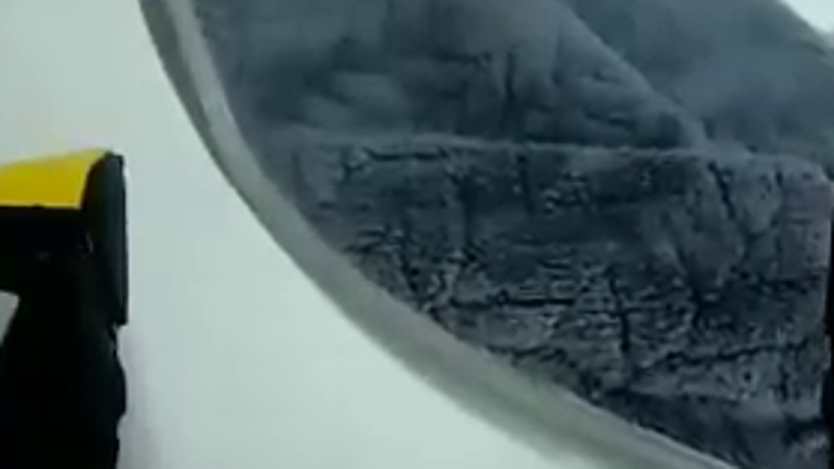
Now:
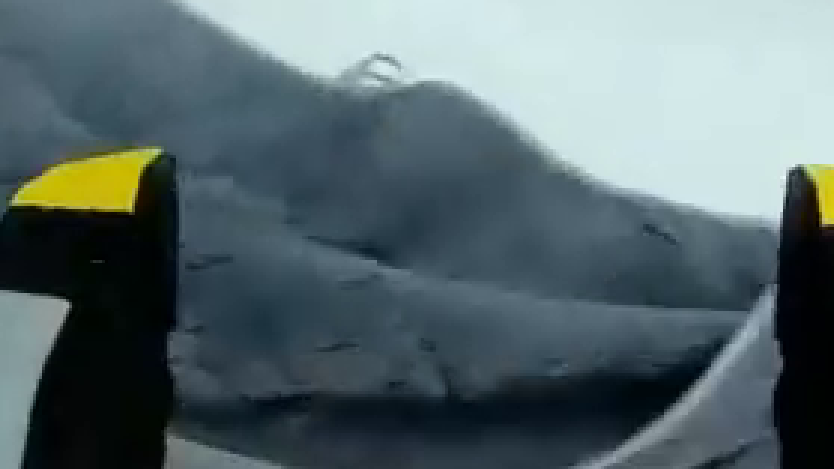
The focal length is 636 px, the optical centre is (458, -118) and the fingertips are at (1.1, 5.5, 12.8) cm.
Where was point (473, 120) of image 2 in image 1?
out of view
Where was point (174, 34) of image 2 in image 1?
out of view
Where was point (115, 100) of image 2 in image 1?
[622, 13]
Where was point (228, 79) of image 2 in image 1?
[736, 12]
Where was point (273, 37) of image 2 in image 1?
out of view
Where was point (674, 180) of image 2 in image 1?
out of view
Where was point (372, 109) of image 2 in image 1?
out of view
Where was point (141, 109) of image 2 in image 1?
[653, 30]
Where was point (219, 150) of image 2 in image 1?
[736, 98]
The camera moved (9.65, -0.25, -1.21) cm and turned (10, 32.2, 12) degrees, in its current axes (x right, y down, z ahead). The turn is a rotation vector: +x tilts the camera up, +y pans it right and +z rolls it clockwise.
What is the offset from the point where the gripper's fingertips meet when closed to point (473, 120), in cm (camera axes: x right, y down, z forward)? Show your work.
Same point in image 1: out of view, so can't triangulate
Estimated depth ≈ 26.1 cm
Right of the camera ≈ 0.7 cm
Down from the camera ≈ 10.3 cm
Offset = (right, down, depth) - fingertips = (0.7, 10.3, 26.1) - (1.1, 5.5, 12.8) = (-0.4, 4.8, 13.3) cm
Between the fingers? no
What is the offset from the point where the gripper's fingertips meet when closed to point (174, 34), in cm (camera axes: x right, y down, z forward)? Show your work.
Same point in image 1: out of view, so can't triangulate
Estimated depth ≈ 31.0 cm
Right of the camera ≈ -15.2 cm
Down from the camera ≈ 8.2 cm
Offset = (right, down, depth) - fingertips = (-15.2, 8.2, 31.0) - (1.1, 5.5, 12.8) = (-16.3, 2.7, 18.2) cm
Between the fingers? no
